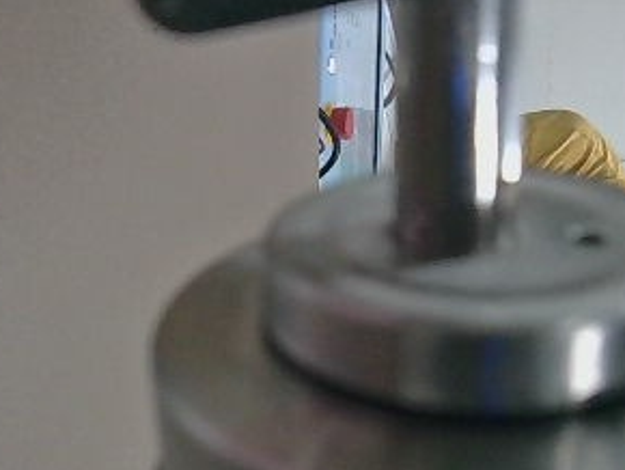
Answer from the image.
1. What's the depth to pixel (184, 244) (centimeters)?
42.9 centimeters
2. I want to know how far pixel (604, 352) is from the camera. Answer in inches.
7.8 inches
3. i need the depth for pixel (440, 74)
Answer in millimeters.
194 millimeters
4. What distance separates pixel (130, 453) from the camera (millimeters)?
390 millimeters
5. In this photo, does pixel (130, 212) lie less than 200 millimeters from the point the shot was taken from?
No
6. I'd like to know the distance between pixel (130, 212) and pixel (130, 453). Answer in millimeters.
95 millimeters
